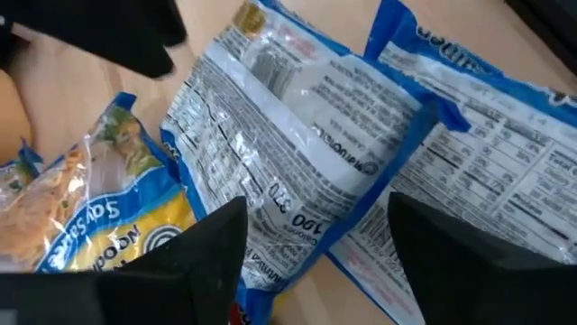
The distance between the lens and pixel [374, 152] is 9.0 cm.
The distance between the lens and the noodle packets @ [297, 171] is 10.5 cm.
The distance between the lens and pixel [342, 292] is 14.3 cm.
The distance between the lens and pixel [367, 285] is 13.9 cm.
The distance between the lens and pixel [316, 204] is 9.9 cm.
